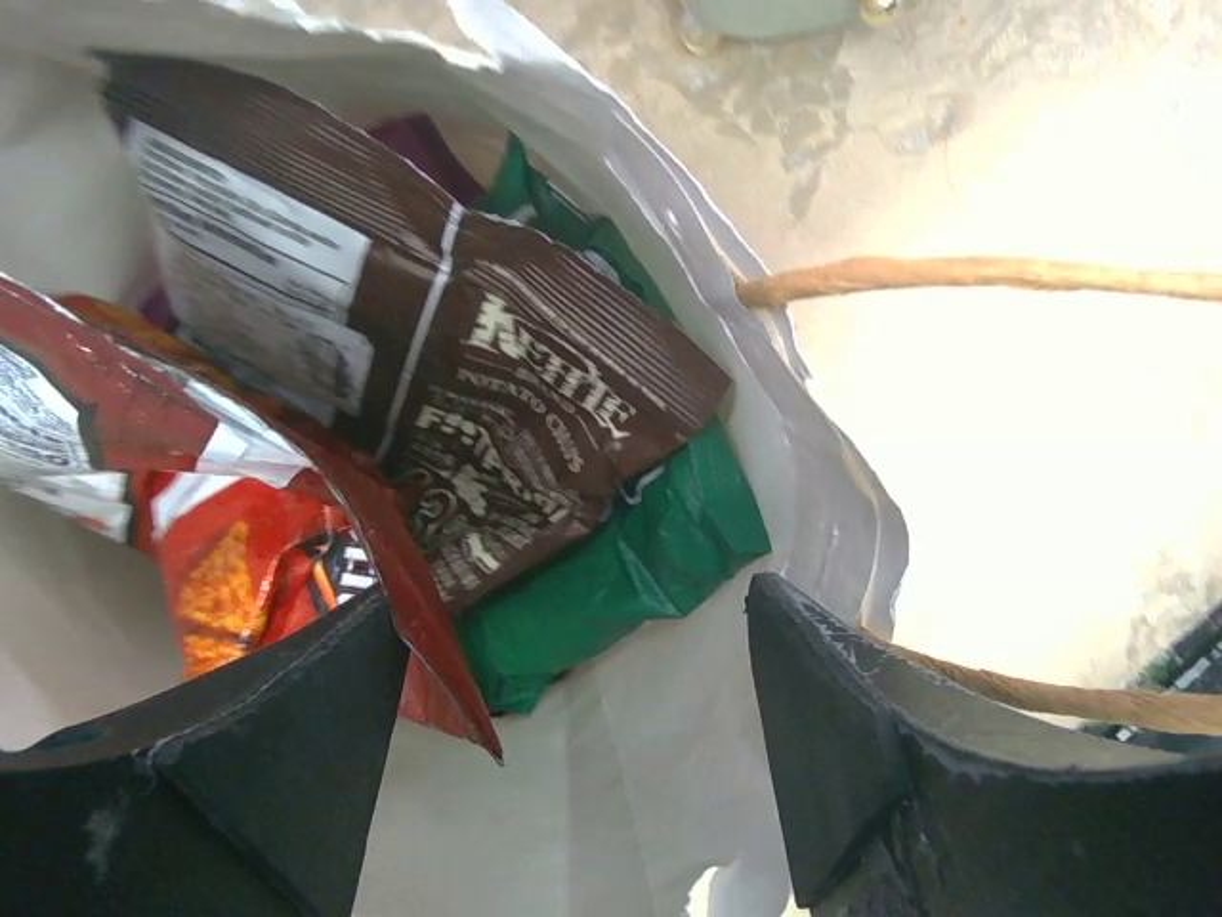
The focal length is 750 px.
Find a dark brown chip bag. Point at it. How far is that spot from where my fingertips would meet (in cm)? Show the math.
Where the fingertips would meet: pixel (579, 590), depth ≈ 14.8 cm
Dark brown chip bag: pixel (461, 344), depth ≈ 21.2 cm
Ahead = object depth - fingertip depth = 21.2 - 14.8 = 6.4 cm
Right of the fingertips ≈ -3.7 cm
Down from the fingertips ≈ -5.9 cm
Straight-line distance = sqrt(ahead^2 + right^2 + down^2) = sqrt(6.4^2 + (-3.7)^2 + (-5.9)^2) = 9.5 cm
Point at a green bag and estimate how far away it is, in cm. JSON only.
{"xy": [680, 530], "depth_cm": 22.4}
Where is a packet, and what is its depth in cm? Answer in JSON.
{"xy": [90, 396], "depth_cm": 15.9}
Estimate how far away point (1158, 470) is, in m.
0.467
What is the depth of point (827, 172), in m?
0.433
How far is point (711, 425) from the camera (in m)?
0.211
